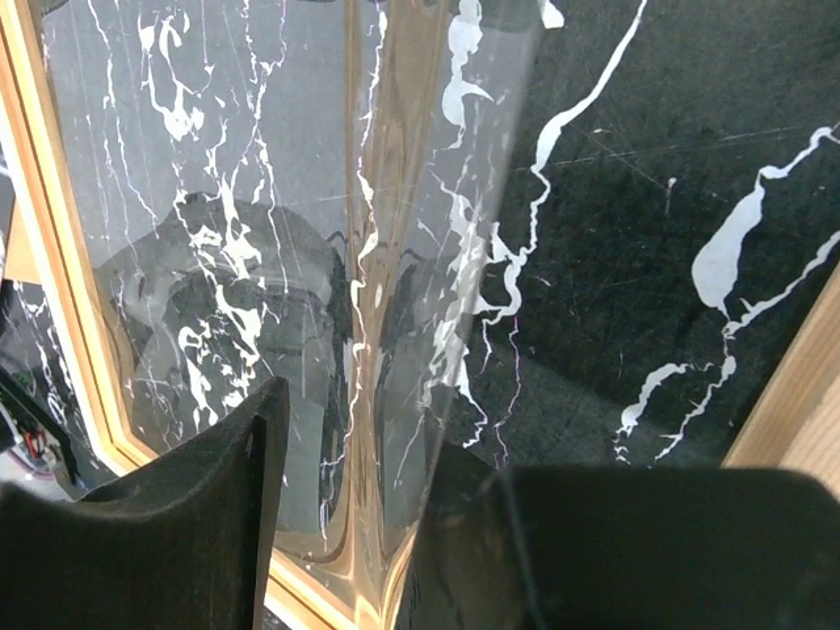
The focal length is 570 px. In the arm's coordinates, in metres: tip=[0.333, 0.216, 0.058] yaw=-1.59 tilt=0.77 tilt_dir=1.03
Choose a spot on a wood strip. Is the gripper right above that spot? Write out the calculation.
Wood strip: at (827, 427)
Spot straight below the gripper: (418, 324)
Gap right in the picture ≈ 0.099 m
Gap up in the picture ≈ 0.020 m, after correcting for the viewing angle (in raw pixels, the point is below the landing spot)
Picture right, in the arm's axes = (cos(yaw), sin(yaw)) = (cos(-1.59), sin(-1.59)) = (-0.019, -1.000)
Picture up, in the arm's axes = (-sin(yaw), cos(yaw)) = (1.000, -0.019)
Move = gap right × picture right + gap up × picture up = 0.099 × (-0.019, -1.000) + 0.020 × (1.000, -0.019) = (0.018, -0.099) m
Goal = tip + move = (0.333, 0.216) + (0.018, -0.099) = (0.351, 0.117) m
Distance to move = √(0.018² + (-0.099)²) = 0.101 m
Lined up (within 0.02 m)? 0.101 ≥ 0.02, so no
